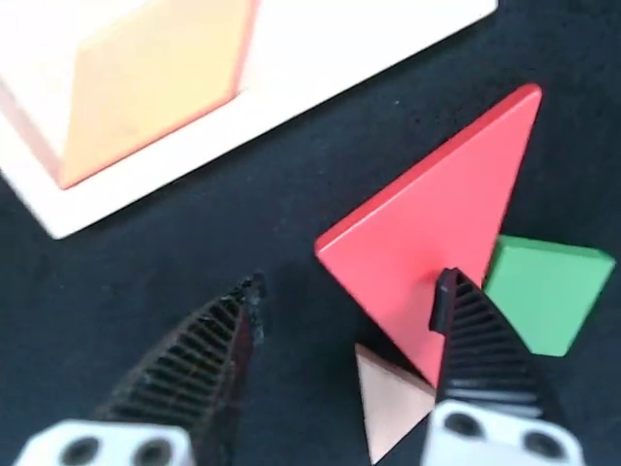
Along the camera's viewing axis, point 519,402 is 8.1cm out.
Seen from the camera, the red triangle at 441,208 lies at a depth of 11.9cm.
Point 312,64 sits 10.6cm from the camera.
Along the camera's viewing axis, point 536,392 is 8.2cm out.
